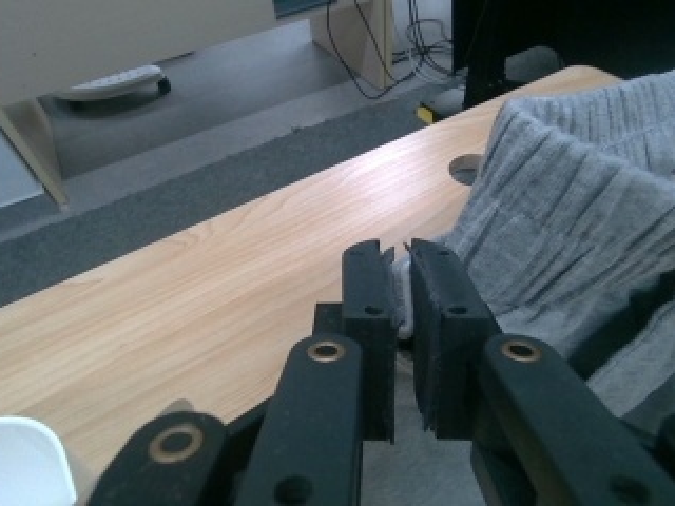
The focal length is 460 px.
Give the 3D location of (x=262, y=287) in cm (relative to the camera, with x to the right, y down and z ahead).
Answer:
(-5.7, 2.7, 35.3)

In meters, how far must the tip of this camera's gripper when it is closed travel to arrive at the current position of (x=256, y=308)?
0.24

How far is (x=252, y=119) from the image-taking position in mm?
1621

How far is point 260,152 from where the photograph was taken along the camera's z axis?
148.0 centimetres

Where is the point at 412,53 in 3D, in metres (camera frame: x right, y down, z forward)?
(0.300, -0.796, 1.815)

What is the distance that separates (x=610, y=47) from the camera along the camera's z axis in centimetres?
122.7

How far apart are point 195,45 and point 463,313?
1437 mm

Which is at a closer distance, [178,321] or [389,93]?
[178,321]

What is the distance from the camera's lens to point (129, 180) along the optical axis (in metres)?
1.44

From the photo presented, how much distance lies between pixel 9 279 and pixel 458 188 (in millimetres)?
1251

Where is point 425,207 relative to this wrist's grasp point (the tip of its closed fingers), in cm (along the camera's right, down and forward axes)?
(6.4, -4.7, 28.4)

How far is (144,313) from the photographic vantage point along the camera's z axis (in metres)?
0.35

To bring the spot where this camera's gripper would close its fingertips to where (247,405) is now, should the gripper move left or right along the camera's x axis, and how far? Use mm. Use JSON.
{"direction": "left", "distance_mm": 69}

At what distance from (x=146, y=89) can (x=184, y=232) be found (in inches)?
64.94

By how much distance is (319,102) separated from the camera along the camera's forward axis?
166.7 centimetres

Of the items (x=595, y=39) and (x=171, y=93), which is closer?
(x=595, y=39)

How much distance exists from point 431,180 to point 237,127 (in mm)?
1302

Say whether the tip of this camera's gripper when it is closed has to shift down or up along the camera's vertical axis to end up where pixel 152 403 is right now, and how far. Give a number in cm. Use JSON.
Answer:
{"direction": "down", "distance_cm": 8.9}

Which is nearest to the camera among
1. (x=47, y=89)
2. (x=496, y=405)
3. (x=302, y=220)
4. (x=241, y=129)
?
(x=496, y=405)

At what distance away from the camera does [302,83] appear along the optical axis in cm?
177.1

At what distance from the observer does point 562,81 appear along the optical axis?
0.52 metres

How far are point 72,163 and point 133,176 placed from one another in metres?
0.25

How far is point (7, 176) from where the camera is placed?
1.26 m

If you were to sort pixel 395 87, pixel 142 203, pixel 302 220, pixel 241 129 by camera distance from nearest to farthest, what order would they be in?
pixel 302 220 → pixel 142 203 → pixel 241 129 → pixel 395 87

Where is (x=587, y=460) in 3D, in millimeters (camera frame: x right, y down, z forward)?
(28, 23, 49)

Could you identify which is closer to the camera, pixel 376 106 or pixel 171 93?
pixel 376 106

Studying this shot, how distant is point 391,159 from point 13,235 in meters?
1.30
